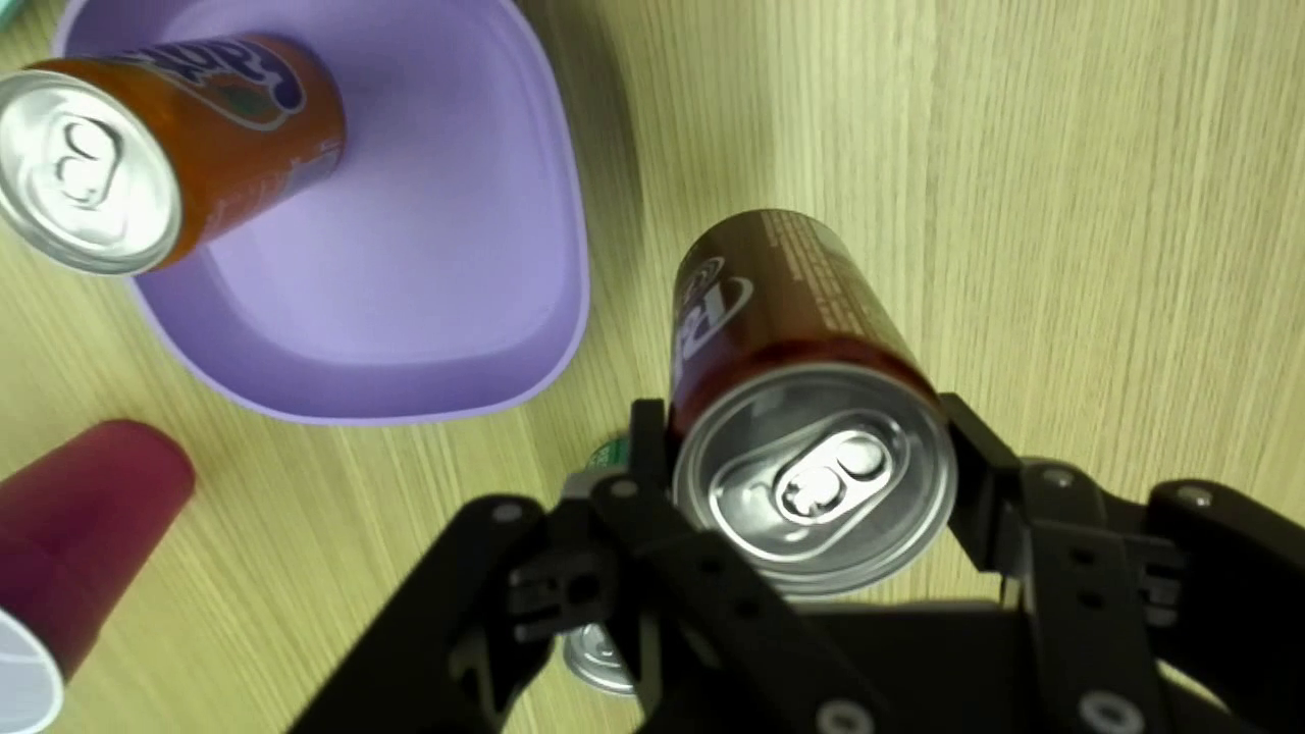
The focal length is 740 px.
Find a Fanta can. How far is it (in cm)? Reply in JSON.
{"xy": [254, 133], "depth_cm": 22.5}
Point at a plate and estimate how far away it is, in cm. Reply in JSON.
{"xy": [408, 223], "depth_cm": 30.8}
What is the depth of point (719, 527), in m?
0.148
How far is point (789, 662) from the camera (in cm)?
7.5
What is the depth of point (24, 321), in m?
0.339
